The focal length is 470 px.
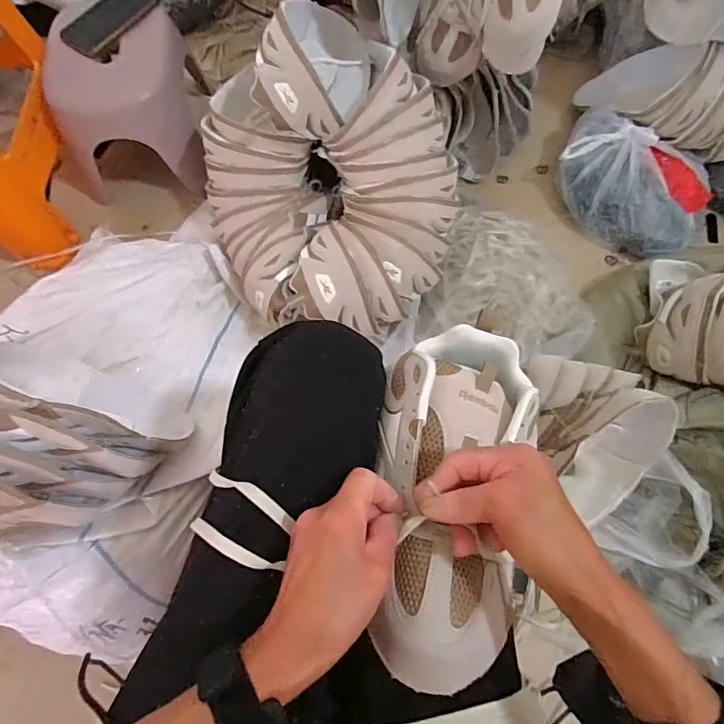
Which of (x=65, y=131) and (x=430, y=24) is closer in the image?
(x=430, y=24)

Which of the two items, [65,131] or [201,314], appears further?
[65,131]

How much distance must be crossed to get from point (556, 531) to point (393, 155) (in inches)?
22.12

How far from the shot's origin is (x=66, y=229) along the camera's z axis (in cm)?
87.0

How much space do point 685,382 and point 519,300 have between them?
9.96 inches

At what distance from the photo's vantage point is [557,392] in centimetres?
55.8

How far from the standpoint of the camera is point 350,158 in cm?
66.0

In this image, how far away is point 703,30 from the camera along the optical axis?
731mm

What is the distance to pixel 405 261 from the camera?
2.096 ft

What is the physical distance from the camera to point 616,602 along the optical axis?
231 millimetres

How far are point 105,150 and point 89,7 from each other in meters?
0.210

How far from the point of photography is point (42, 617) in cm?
55.7

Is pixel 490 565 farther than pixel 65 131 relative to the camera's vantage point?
No

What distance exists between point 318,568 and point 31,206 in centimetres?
87.7

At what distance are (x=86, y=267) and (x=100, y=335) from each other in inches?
5.39

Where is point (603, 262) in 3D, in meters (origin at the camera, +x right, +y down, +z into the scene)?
(0.428, -0.176, 0.821)

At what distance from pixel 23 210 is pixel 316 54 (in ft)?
1.839

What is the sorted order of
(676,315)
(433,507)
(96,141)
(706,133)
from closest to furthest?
(433,507) → (676,315) → (706,133) → (96,141)

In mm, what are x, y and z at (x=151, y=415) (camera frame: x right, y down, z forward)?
(-280, 72, 631)

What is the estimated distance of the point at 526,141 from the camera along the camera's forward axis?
897 millimetres

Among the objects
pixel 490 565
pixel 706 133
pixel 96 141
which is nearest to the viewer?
pixel 490 565

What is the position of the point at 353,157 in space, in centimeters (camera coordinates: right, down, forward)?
(-1.1, -28.7, 66.0)

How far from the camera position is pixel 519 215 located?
853 millimetres
